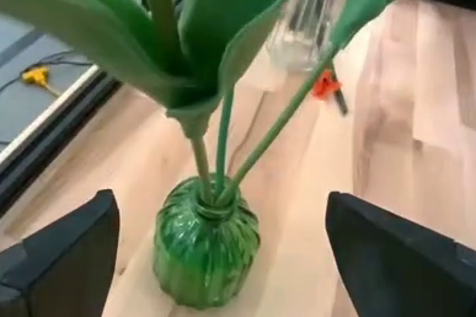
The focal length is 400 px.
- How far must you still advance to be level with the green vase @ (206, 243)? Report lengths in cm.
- 8.9 cm along the approach axis.
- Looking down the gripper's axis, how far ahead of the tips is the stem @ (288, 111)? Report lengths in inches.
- Roughly 3.2 in ahead of the tips.
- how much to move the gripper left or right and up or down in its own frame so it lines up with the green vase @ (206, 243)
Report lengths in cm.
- Move 0.1 cm left and 7.3 cm down.
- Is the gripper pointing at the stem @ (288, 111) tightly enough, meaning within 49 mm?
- yes
